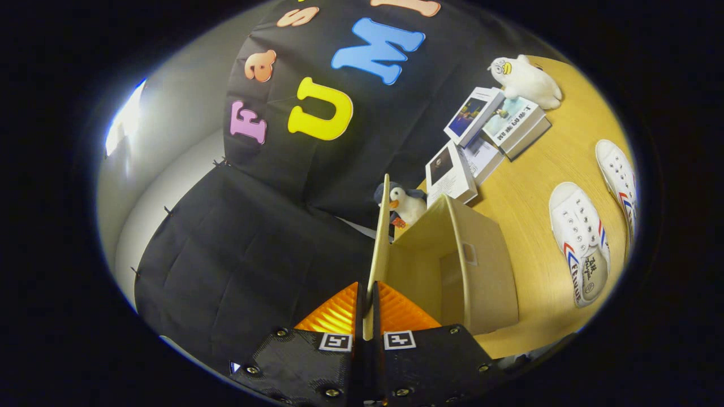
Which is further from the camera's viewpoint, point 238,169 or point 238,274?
point 238,169

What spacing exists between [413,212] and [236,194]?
98.2 centimetres

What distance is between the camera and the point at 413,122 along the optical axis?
70.0 cm

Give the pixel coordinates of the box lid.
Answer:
(382, 237)

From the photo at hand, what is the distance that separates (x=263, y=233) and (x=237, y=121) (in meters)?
0.812

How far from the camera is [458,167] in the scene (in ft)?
1.520

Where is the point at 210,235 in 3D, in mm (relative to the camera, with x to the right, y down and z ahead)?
(-795, 143, 681)

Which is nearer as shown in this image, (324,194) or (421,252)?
(421,252)

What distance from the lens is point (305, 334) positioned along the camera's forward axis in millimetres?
64

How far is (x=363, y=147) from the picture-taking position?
32.89 inches

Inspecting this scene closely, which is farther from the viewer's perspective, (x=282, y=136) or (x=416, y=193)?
(x=282, y=136)

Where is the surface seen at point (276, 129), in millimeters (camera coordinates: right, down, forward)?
(-490, -502, 826)

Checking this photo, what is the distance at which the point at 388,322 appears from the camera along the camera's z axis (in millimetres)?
85

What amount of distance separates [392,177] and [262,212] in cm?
73.9

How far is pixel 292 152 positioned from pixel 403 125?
60.3 cm

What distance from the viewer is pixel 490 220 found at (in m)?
0.320

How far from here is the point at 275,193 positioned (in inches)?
40.67

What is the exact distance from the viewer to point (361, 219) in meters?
1.188
